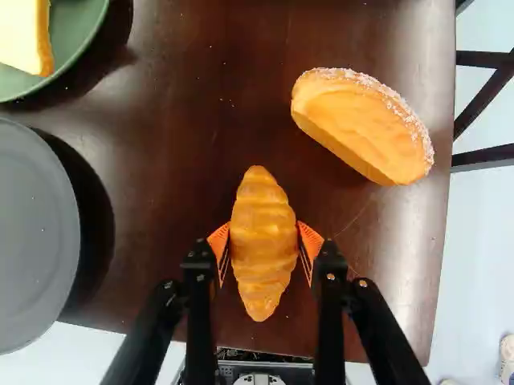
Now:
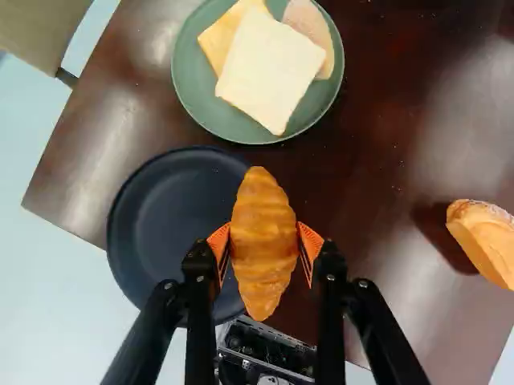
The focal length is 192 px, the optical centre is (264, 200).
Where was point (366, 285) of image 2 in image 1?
on the gripper
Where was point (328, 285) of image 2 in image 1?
on the gripper
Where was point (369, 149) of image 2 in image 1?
[177, 59]
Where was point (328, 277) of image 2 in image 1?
on the gripper
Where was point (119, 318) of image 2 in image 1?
[95, 359]
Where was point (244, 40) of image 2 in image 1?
out of view
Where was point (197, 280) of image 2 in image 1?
on the gripper
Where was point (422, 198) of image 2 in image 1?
[263, 104]
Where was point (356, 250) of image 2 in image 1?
[193, 198]
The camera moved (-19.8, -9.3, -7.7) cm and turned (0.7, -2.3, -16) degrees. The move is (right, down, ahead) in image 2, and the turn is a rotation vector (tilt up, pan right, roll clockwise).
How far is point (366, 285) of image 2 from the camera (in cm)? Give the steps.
In image 1: it moves with the camera, so can't triangulate
Depth by eye ≈ 11.8 cm
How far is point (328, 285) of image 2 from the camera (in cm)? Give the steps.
In image 1: it moves with the camera, so can't triangulate
Depth by eye ≈ 11.9 cm
